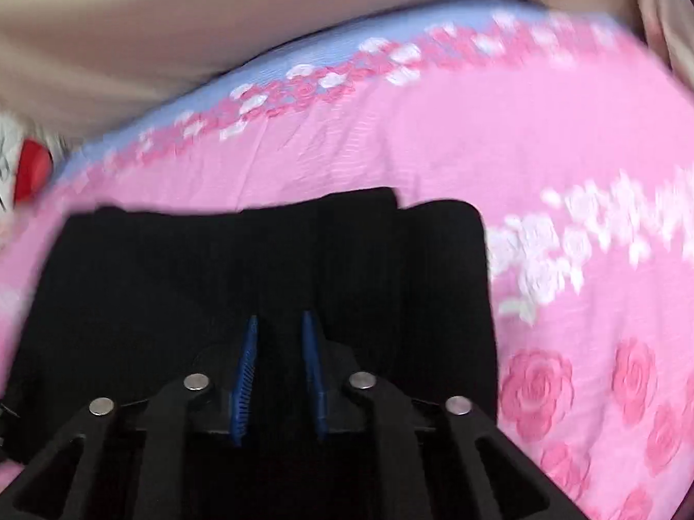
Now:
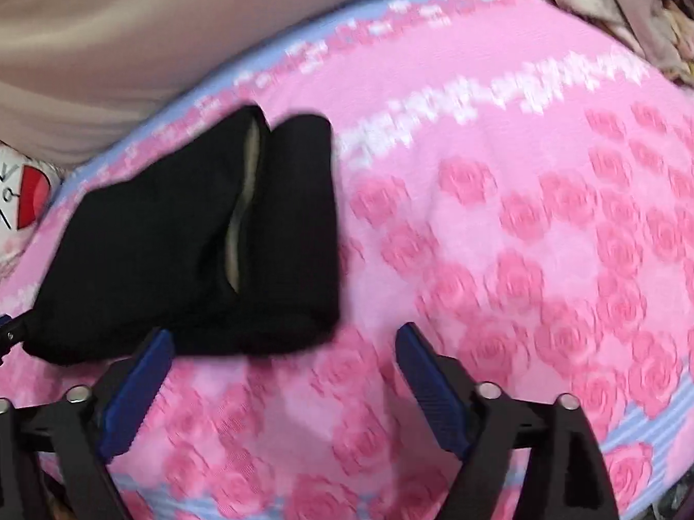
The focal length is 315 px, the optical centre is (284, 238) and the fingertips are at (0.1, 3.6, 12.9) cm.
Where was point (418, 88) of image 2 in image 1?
[580, 181]
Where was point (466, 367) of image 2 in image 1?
out of view
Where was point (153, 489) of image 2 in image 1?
out of view
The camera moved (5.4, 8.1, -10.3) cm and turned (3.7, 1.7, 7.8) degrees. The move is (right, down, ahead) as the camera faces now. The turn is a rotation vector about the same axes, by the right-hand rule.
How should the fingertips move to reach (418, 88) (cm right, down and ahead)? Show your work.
In image 1: (580, 181)
Lens distortion: too large to triangulate
Depth ≈ 24.3 cm
Right of the camera ≈ 12.1 cm
Down from the camera ≈ -13.5 cm
Offset = (right, down, depth) - fingertips = (12.1, -13.5, 24.3) - (0.1, 3.6, 12.9) = (12.0, -17.1, 11.4) cm
Between the fingers? no
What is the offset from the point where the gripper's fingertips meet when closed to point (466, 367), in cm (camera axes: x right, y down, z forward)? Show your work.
In image 1: out of view, so can't triangulate
Depth ≈ 11.0 cm
Right of the camera ≈ 7.7 cm
Down from the camera ≈ 5.5 cm
Offset = (right, down, depth) - fingertips = (7.7, 5.5, 11.0) - (0.1, 3.6, 12.9) = (7.6, 1.9, -1.9) cm
Between the fingers? no
